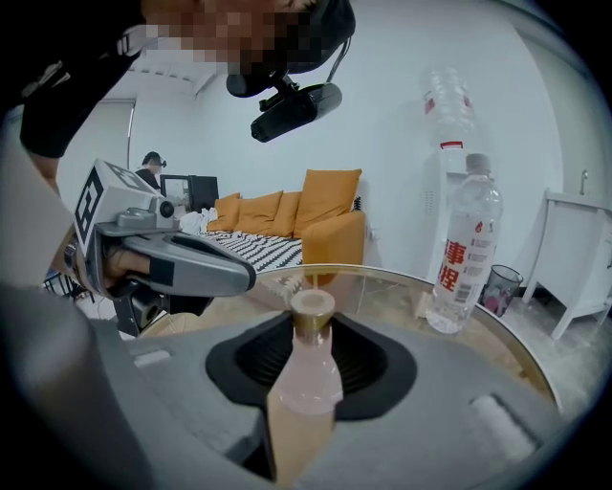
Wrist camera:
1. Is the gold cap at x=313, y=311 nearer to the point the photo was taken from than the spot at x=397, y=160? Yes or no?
yes
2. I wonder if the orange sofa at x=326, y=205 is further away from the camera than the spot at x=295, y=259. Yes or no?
yes
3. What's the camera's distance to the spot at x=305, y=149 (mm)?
1086 millimetres
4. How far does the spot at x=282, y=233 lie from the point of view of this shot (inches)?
40 inches
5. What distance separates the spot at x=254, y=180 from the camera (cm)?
144 centimetres
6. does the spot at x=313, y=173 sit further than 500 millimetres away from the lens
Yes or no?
yes
